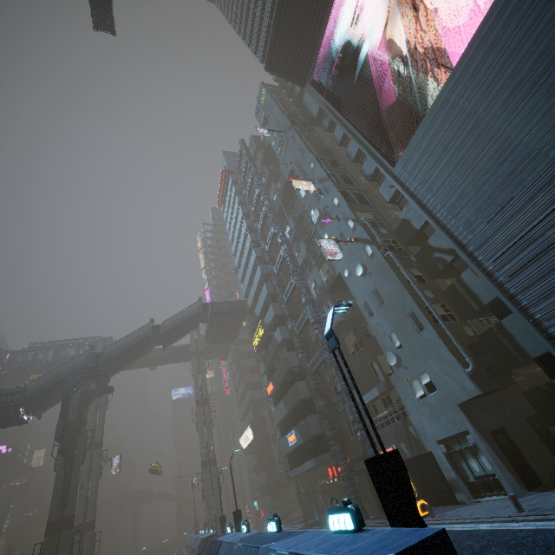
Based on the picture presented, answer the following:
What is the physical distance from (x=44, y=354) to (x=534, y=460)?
65.6m

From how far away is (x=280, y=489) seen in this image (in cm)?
4156

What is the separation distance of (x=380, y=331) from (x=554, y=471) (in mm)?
10288

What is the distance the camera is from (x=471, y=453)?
14242 mm

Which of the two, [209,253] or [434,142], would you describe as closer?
[434,142]

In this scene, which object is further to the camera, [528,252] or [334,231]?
[334,231]

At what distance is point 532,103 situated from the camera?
9.87 meters

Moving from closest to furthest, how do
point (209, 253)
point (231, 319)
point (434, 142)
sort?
point (434, 142) → point (231, 319) → point (209, 253)

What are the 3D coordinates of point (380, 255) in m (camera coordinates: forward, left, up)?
(19.19, -7.11, 1.53)

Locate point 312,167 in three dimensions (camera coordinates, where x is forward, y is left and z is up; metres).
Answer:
(27.45, -3.47, 10.85)

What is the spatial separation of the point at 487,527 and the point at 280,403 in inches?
832

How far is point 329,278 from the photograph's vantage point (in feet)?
83.9

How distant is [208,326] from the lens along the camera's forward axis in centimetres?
4497

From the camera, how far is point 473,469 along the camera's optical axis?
14.2 metres

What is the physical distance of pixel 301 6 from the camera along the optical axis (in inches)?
860

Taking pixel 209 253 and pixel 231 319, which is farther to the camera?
pixel 209 253

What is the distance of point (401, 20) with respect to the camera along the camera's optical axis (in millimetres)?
34719

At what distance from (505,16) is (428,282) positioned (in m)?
13.0

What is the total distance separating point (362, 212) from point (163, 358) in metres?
47.3

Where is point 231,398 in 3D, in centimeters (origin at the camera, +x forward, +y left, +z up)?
(7569, 1265, -3300)

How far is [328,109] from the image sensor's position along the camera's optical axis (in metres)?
21.8

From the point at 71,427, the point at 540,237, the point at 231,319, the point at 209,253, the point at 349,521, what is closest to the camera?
the point at 349,521

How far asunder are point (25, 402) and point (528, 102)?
4314 centimetres
